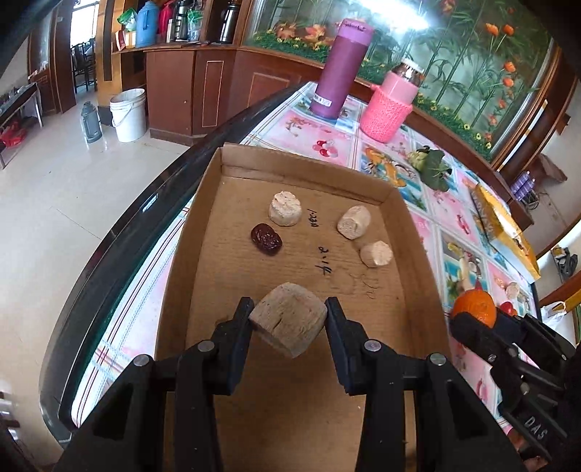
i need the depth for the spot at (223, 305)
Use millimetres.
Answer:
153
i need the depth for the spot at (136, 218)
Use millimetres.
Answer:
174
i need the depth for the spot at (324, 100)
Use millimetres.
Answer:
363
